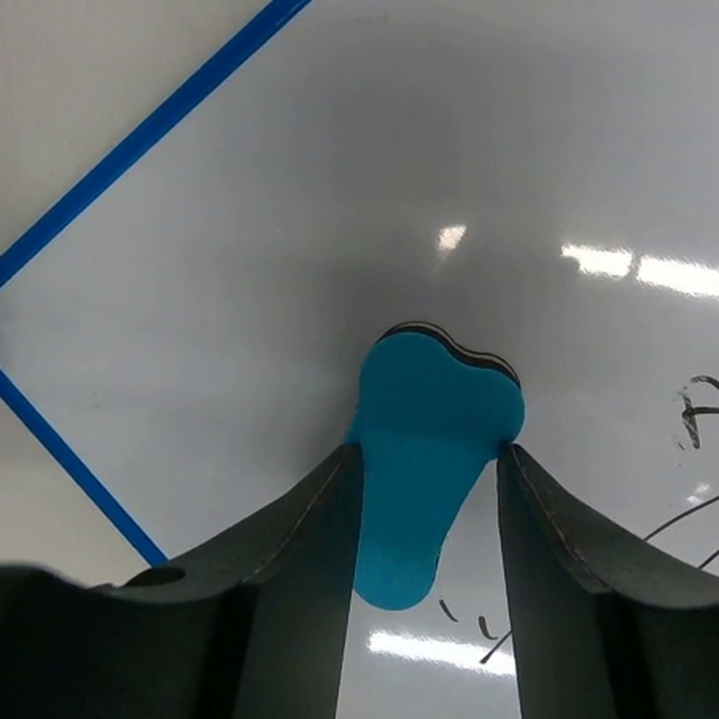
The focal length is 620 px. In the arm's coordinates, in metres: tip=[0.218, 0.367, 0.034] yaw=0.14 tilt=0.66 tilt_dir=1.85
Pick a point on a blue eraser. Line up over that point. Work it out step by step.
Blue eraser: at (423, 447)
Going straight down, the gripper lands at: (427, 463)
Error right in the image ≈ 0.000 m
Error up in the image ≈ 0.006 m
Image right, in the arm's axes = (cos(yaw), sin(yaw)) = (cos(0.14), sin(0.14)) = (0.990, 0.140)
Image up, in the arm's axes = (-sin(yaw), cos(yaw)) = (-0.140, 0.990)
Move = error right · image right + error up · image up = 0.000 · (0.990, 0.140) + 0.006 · (-0.140, 0.990) = (-0.001, 0.006) m
Goal = tip + move = (0.218, 0.367) + (-0.001, 0.006) = (0.217, 0.373) m
Distance to move = √((-0.001)² + 0.006²) = 0.006 m
Lined up before moving (within 0.02 m)? 0.006 < 0.02, so yes
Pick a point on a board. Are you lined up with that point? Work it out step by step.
Board: at (242, 239)
Going straight down, the gripper lands at: (427, 463)
Error right in the image ≈ -0.050 m
Error up in the image ≈ 0.054 m
Image right, in the arm's axes = (cos(yaw), sin(yaw)) = (cos(0.14), sin(0.14)) = (0.990, 0.140)
Image up, in the arm's axes = (-sin(yaw), cos(yaw)) = (-0.140, 0.990)
Move = error right · image right + error up · image up = -0.050 · (0.990, 0.140) + 0.054 · (-0.140, 0.990) = (-0.057, 0.046) m
Goal = tip + move = (0.218, 0.367) + (-0.057, 0.046) = (0.161, 0.413) m
Distance to move = √((-0.057)² + 0.046²) = 0.073 m
Lined up (within 0.02 m)? 0.073 ≥ 0.02, so no
